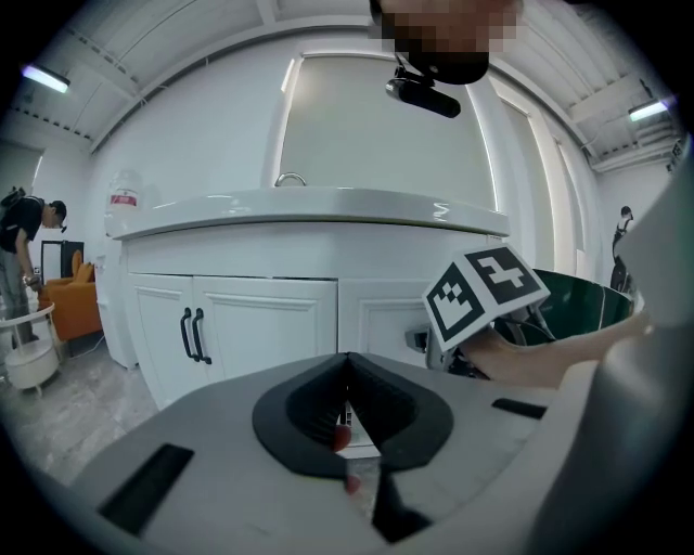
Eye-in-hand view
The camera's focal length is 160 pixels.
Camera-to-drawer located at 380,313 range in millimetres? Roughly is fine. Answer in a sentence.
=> The drawer located at 380,313 has a depth from the camera of 260 mm.
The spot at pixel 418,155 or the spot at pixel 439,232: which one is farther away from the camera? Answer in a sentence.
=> When the spot at pixel 418,155 and the spot at pixel 439,232 are compared by camera distance, the farther is the spot at pixel 418,155.
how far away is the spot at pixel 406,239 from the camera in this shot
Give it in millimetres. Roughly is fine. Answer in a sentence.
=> The spot at pixel 406,239 appears at a camera distance of 257 mm.
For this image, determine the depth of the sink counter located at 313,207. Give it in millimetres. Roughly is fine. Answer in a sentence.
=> The camera sees the sink counter located at 313,207 at a depth of 231 mm.
